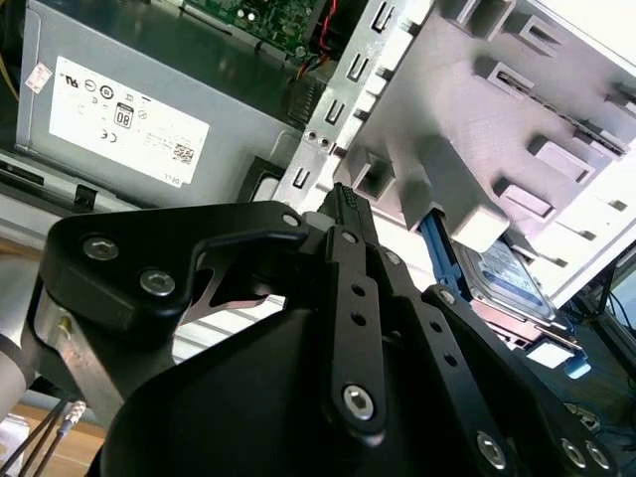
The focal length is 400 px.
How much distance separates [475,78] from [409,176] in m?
0.099

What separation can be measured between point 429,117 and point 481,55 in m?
0.062

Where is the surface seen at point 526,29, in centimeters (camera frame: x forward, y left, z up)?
(28.3, -15.2, 15.0)

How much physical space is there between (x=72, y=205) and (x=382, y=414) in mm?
218

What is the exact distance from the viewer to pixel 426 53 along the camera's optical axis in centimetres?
31.6

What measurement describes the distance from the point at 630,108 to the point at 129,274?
0.382 meters

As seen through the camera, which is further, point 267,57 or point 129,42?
point 267,57

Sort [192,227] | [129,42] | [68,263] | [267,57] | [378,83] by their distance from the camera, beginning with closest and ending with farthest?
[68,263], [192,227], [129,42], [267,57], [378,83]

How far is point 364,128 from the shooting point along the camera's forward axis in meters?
0.352

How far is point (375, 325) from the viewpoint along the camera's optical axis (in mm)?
87

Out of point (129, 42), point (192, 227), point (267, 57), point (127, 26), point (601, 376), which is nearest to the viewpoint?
point (192, 227)

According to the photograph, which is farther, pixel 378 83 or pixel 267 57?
pixel 378 83

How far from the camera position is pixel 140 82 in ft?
0.632

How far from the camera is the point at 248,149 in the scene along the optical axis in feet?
0.683

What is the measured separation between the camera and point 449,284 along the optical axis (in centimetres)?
27.7

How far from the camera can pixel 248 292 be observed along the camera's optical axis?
0.113 metres

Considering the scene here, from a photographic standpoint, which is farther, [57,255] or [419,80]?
[419,80]

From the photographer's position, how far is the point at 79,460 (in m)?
0.894

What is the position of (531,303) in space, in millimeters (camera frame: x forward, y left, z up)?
(292, -160, -51)

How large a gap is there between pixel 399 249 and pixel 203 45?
27.6 cm

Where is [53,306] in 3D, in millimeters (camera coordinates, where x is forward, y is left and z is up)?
(78, 53, -14)

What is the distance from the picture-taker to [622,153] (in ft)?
1.070

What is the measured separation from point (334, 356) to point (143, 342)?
0.037m
